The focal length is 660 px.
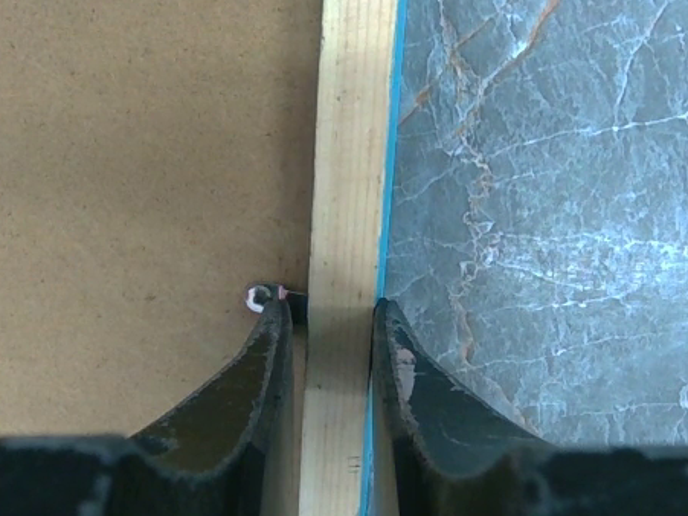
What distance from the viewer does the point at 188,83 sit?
13.8 cm

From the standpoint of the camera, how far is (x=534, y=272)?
15.1 centimetres

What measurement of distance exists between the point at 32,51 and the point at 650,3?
13.0 cm

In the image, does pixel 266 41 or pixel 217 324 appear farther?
pixel 217 324

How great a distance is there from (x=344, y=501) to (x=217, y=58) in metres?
0.10

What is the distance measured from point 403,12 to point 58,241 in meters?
0.09

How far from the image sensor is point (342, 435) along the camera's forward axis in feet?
0.48

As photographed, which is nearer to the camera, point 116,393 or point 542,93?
point 542,93

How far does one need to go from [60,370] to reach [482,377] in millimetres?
103

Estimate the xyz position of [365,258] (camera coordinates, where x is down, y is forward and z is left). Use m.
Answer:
(0.000, 0.136, -0.004)

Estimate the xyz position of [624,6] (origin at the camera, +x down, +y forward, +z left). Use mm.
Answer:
(-51, 132, -57)

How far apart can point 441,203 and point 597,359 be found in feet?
0.17

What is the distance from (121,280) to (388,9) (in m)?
0.09

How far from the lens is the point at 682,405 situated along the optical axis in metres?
0.15

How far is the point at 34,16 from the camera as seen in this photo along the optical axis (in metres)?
0.14

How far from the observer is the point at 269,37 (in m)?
0.13

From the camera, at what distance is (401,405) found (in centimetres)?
8.8

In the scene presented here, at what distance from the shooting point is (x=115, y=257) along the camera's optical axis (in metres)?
0.15

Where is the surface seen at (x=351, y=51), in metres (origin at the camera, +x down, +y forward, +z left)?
(-0.039, 0.124, -0.001)

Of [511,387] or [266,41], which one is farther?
[511,387]

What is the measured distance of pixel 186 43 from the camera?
0.445 ft
